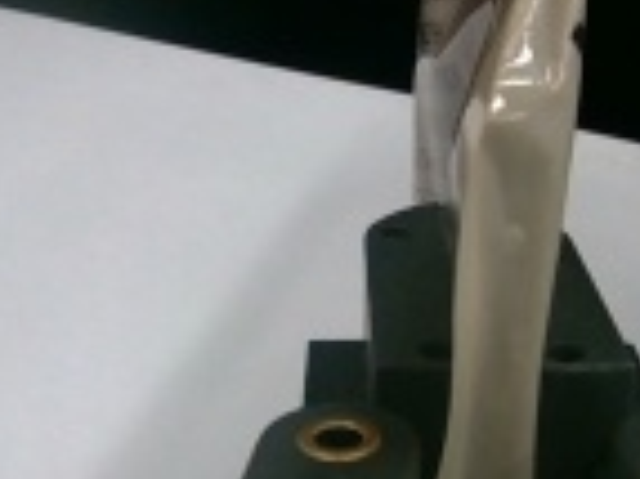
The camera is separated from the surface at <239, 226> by 439 millimeters.
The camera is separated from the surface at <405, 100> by 569 millimeters.
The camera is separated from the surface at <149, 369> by 349 millimeters.
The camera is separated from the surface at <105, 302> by 381 millimeters.
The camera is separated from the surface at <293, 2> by 941 millimeters.
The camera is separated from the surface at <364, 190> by 475 millimeters.
